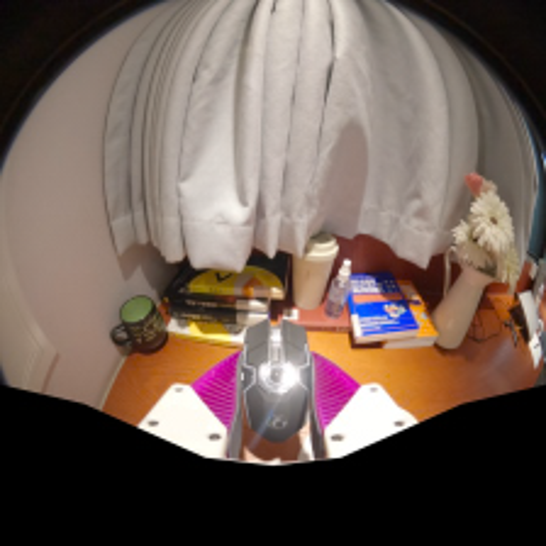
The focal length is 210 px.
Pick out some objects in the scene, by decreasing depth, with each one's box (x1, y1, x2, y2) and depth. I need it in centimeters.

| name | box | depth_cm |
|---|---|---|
| book | [163, 251, 290, 300] | 46.2 |
| book | [273, 295, 351, 332] | 44.9 |
| book | [166, 292, 271, 312] | 43.5 |
| book | [349, 273, 419, 344] | 42.7 |
| book | [168, 305, 268, 327] | 42.1 |
| book | [168, 317, 246, 346] | 41.7 |
| clear spray bottle | [324, 258, 351, 317] | 41.3 |
| white travel cup | [292, 234, 339, 310] | 41.1 |
| book | [383, 280, 439, 349] | 37.8 |
| dark green mug | [110, 295, 168, 353] | 34.0 |

